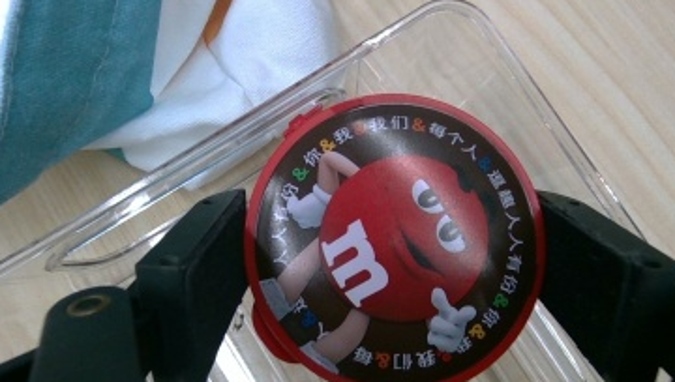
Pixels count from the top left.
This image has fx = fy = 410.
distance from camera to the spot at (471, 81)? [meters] 0.174
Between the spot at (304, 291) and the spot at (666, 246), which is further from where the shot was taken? spot at (666, 246)
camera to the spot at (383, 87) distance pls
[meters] 0.174
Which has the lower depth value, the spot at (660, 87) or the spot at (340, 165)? spot at (340, 165)
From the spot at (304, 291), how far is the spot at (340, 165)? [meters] 0.024
